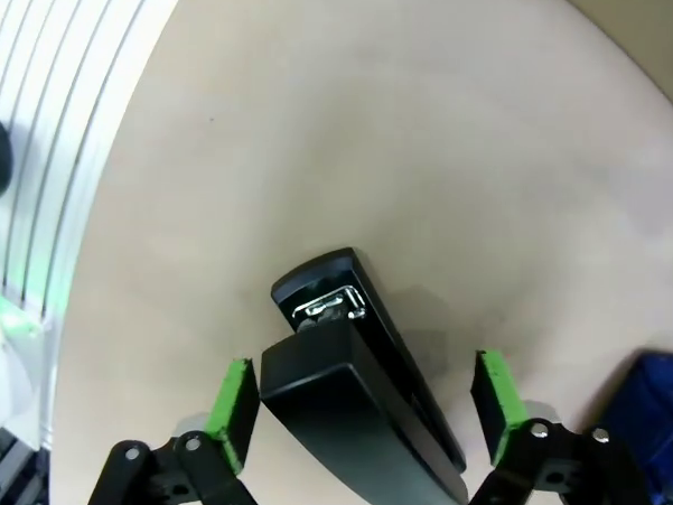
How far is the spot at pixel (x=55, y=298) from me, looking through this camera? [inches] 12.7 in.
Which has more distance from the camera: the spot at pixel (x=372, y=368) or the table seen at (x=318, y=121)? The table seen at (x=318, y=121).
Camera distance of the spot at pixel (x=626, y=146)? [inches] 4.6 in.
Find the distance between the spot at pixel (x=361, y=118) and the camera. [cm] 12.3 cm.
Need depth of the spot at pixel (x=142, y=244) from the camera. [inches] 5.6 in.
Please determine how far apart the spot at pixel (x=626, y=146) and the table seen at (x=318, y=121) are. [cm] 11.1 cm.
